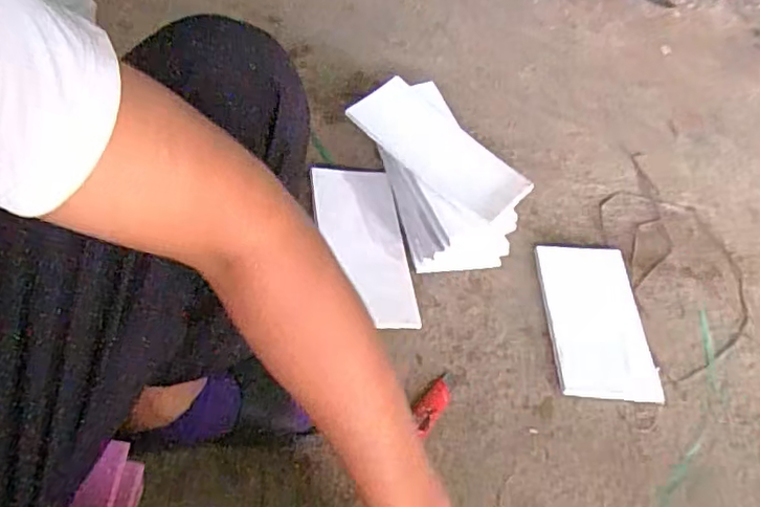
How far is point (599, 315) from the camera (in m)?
0.918
